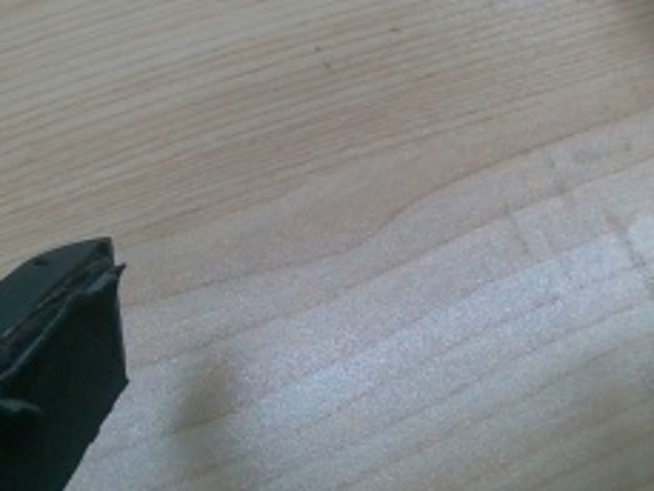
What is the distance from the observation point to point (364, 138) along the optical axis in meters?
0.136

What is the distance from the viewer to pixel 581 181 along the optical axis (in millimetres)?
127

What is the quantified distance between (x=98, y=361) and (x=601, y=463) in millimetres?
84

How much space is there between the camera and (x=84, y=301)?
0.078 metres

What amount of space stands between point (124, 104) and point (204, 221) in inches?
1.51

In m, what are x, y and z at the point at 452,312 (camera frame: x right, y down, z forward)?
(0.024, 0.013, 0.119)

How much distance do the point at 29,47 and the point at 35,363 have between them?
0.117 meters

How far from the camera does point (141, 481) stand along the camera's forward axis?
0.113 m

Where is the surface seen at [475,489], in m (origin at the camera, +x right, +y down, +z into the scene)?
(0.025, 0.042, 0.107)

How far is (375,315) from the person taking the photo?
12.0 centimetres

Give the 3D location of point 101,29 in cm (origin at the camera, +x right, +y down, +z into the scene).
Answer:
(-5.7, -5.5, 15.5)

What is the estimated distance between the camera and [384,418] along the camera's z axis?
0.113 m

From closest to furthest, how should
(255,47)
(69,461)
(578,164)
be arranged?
1. (69,461)
2. (578,164)
3. (255,47)

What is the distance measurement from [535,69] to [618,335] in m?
0.062

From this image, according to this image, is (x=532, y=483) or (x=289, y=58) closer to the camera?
(x=532, y=483)

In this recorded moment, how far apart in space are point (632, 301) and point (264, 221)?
7.4cm

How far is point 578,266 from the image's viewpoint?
12.0 cm

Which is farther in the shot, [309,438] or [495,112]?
[495,112]

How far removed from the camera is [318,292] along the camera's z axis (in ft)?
0.404

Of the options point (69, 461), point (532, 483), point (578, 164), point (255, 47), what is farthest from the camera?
point (255, 47)

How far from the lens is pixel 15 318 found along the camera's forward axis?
0.221ft

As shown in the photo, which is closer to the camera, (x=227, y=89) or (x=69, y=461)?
(x=69, y=461)
